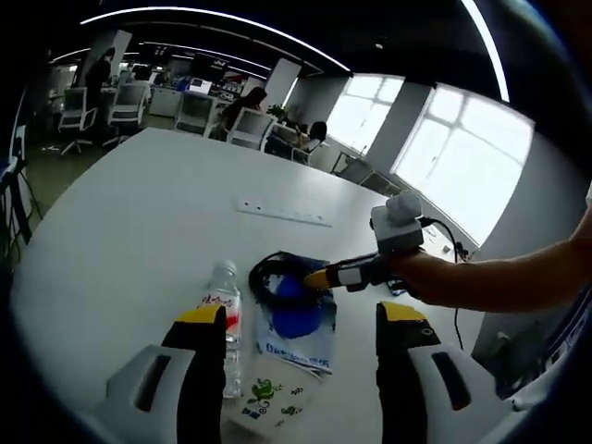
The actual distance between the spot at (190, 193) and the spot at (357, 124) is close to 389 centimetres.
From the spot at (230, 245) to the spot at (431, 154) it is 287 centimetres.
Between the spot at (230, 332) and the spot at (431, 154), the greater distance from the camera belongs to the spot at (431, 154).
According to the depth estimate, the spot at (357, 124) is 350 centimetres from the camera.
